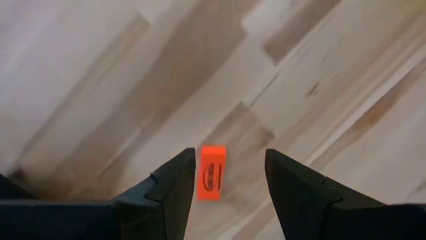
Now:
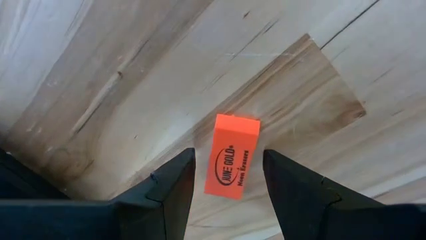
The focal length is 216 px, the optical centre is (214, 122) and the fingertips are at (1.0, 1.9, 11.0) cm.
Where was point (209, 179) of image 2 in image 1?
[198, 187]
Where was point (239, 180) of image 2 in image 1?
[219, 184]
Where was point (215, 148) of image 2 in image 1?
[202, 165]
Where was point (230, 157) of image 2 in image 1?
[211, 170]
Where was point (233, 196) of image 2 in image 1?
[214, 198]
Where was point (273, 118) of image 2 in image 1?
[232, 145]
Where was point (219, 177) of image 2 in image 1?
[205, 185]
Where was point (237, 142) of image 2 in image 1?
[215, 160]
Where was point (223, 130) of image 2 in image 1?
[206, 154]
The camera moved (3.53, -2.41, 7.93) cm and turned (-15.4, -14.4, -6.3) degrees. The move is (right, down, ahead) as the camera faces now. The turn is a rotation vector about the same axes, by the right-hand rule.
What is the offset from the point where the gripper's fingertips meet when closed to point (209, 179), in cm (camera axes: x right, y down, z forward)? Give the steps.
In image 1: (198, 187)
Lens distortion: small
Corrected for the turn = (198, 187) rotated by (15.4, 14.4, 6.3) degrees = (249, 128)
Shift in y = 128 - 179 = -51 px
Pixels from centre = 128 - 122 = 6 px
Depth = (focal length * move down - pixels from centre * move ahead) / shift = (216 * (-2.41) - 6 * 7.93) / (-51) = (-520.56 - 47.58) / (-51) = -568.14 / (-51) = 11.1 cm
Right of the camera = (x - centre x) * depth / focal length = (209 - 214) * 11.1 / 216 = -0.3 cm
Down from the camera = (y - centre y) * depth / focal length = (179 - 122) * 11.1 / 216 = 2.9 cm
From the fingertips = (right, down, depth) - fingertips = (-0.3, 2.9, 11.1) - (1.0, 1.9, 11.0) = (-1.3, 1.0, 0.1) cm
Between the fingers? maybe
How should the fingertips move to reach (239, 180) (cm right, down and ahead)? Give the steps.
In image 1: (219, 184)
Lens distortion: small
Corrected for the turn = (219, 184) rotated by (15.4, 14.4, 6.3) degrees = (270, 128)
Shift in y = 128 - 180 = -52 px
Pixels from centre = 128 - 122 = 6 px
Depth = (focal length * move down - pixels from centre * move ahead) / shift = (216 * (-2.41) - 6 * 7.93) / (-52) = (-520.56 - 47.58) / (-52) = -568.14 / (-52) = 10.9 cm
Right of the camera = (x - centre x) * depth / focal length = (239 - 214) * 10.9 / 216 = 1.3 cm
Down from the camera = (y - centre y) * depth / focal length = (180 - 122) * 10.9 / 216 = 2.9 cm
From the fingertips = (right, down, depth) - fingertips = (1.3, 2.9, 10.9) - (1.0, 1.9, 11.0) = (0.3, 1.0, -0.1) cm
Between the fingers? yes
